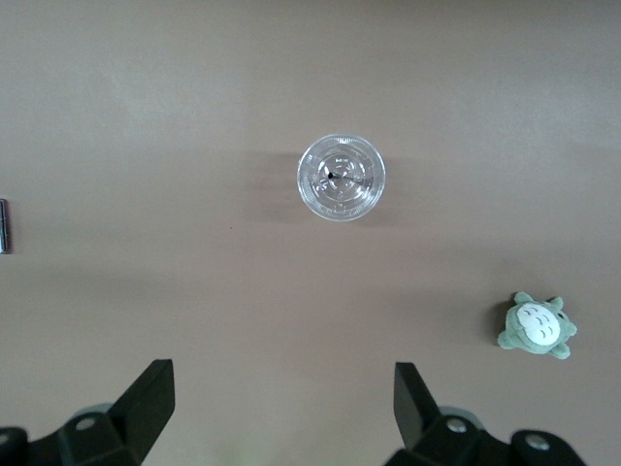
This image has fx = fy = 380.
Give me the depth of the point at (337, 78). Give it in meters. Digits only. 0.534
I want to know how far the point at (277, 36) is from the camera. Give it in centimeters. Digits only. 52.5
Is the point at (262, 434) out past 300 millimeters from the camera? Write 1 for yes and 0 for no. 1
